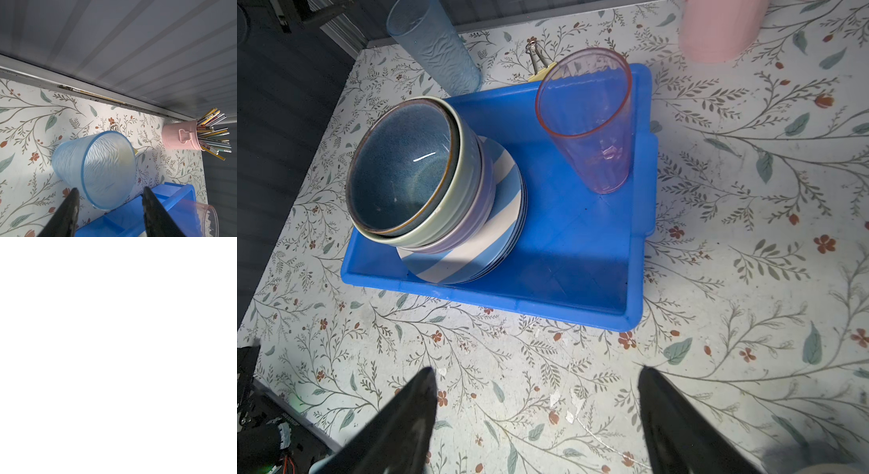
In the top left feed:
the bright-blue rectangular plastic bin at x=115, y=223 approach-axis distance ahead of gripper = 8.0cm
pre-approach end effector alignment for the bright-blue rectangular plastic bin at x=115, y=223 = 1.2cm right, 19.0cm down
